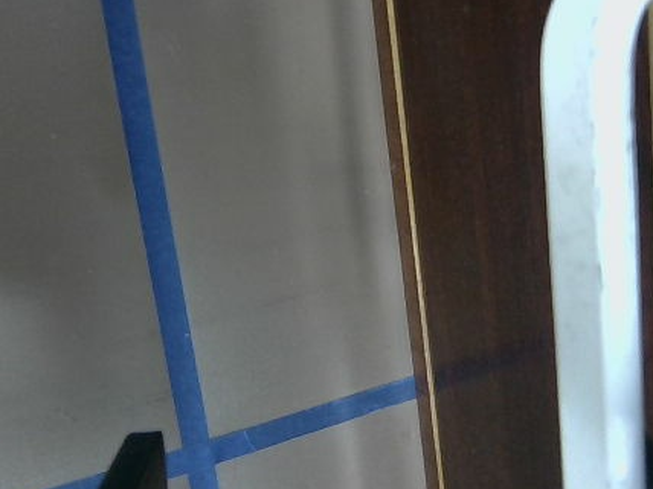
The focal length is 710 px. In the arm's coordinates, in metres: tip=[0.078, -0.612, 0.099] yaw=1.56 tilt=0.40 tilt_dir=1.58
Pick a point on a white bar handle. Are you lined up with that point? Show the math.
White bar handle: pixel (586, 279)
Spot straight below the gripper: (247, 323)
Error right in the picture: about 0.014 m
Error up in the picture: about 0.047 m
Picture right, in the arm's axes = (cos(yaw), sin(yaw)) = (cos(1.56), sin(1.56)) = (0.011, 1.000)
Picture up, in the arm's axes = (-sin(yaw), cos(yaw)) = (-1.000, 0.011)
Move = error right * picture right + error up * picture up = 0.014 * (0.011, 1.000) + 0.047 * (-1.000, 0.011) = (-0.047, 0.015) m
Goal = tip + move = (0.078, -0.612) + (-0.047, 0.015) = (0.031, -0.597) m
Distance to move = sqrt((-0.047)^2 + 0.015^2) = 0.049 m
Lined up (within 0.02 m)? 0.049 >= 0.02, so no
